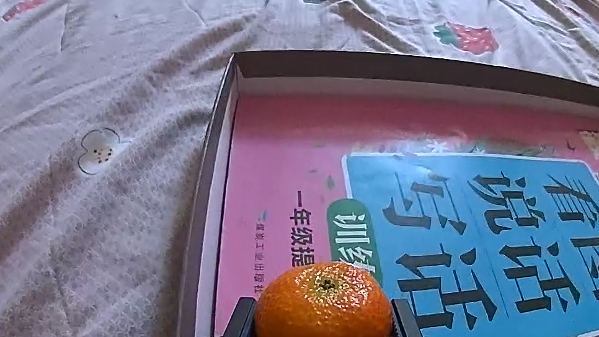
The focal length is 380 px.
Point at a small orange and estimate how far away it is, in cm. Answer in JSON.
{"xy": [323, 324], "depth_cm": 9.4}
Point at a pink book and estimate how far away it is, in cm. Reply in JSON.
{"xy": [457, 219], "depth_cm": 17.5}
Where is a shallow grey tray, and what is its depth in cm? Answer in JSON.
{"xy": [217, 132], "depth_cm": 17.0}
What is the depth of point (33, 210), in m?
0.148
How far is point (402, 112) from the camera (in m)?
0.223
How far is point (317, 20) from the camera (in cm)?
28.8
